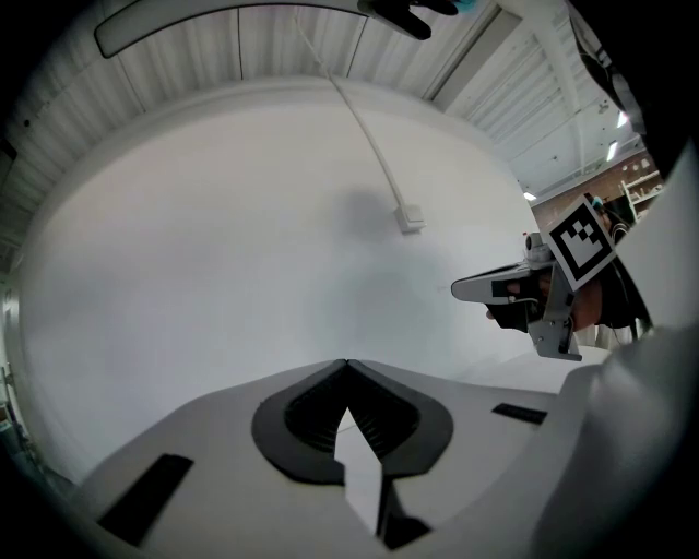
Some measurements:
What's the depth to point (x=315, y=204) in inches? Just the number. Answer: 18.8
What's the distance from my viewpoint to point (x=347, y=316) in inches? Just the number. Answer: 17.7
Please determine how far apart point (x=201, y=281) and point (x=258, y=336) are. (in inches) Just the number. Answer: 8.6
How much distance lies between point (x=253, y=232) and point (x=315, y=204), point to point in inches? Just the number. Answer: 7.8
Any idea how far point (x=347, y=316) is from point (x=272, y=276) in inches? Just the number. Answer: 9.0
distance from camera to point (x=253, y=232) in inches? Just the number. Answer: 16.5
